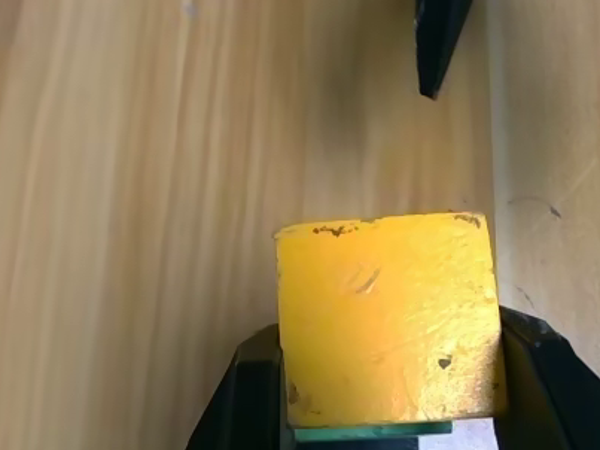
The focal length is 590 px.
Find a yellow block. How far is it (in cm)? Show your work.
Location: (389, 310)
Edges: (279, 329), (498, 312)
Span in pixels = √((498 - 279)² + (329 - 312)²) = 220 px
Physical span ≈ 4.1 cm
Depth = focal length · physical span / span in pixels = 590 · 4.1 / 220 = 11.0 cm
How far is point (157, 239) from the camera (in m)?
0.248
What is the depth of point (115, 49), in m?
0.269
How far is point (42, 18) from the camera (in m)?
0.273
